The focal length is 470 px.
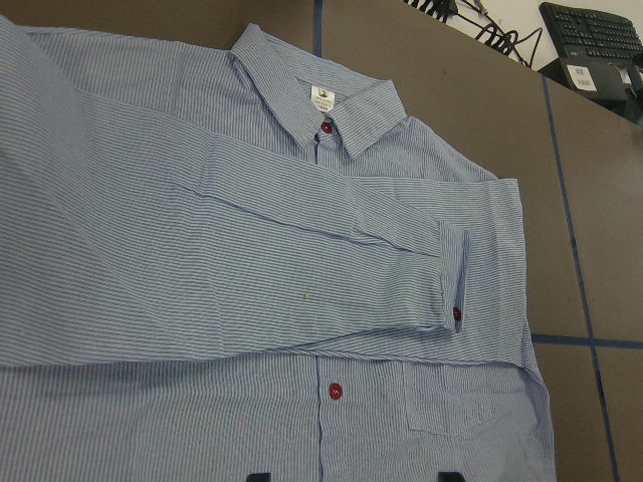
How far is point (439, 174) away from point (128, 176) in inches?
14.73

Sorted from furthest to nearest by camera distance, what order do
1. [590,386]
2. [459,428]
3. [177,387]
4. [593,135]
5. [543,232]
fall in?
1. [593,135]
2. [543,232]
3. [590,386]
4. [459,428]
5. [177,387]

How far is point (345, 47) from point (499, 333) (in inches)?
15.19

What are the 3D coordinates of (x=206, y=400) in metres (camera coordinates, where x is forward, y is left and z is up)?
(0.340, 0.084, -0.114)

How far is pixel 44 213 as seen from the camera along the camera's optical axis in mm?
290

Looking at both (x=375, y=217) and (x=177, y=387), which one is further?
(x=375, y=217)

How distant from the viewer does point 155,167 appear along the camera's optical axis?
38.1 centimetres

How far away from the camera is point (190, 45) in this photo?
0.448 m

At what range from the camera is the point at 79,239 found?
0.993 ft

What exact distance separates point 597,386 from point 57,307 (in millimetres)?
645

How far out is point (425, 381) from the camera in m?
0.456

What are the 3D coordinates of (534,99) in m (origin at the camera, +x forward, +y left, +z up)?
(0.801, -0.365, 0.247)

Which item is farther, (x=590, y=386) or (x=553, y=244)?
(x=553, y=244)

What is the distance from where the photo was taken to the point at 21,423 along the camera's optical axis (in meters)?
0.278

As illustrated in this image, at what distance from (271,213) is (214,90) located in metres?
0.132

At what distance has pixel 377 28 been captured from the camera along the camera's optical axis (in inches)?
24.15

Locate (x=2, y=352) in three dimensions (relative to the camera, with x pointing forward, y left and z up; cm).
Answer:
(27.5, 18.9, -6.5)

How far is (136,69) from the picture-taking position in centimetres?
40.6

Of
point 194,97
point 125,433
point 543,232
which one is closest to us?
point 125,433

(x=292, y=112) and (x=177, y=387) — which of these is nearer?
(x=177, y=387)

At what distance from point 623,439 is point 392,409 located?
39.9 cm

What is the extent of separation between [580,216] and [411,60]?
38.1 cm

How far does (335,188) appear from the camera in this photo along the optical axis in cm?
47.6
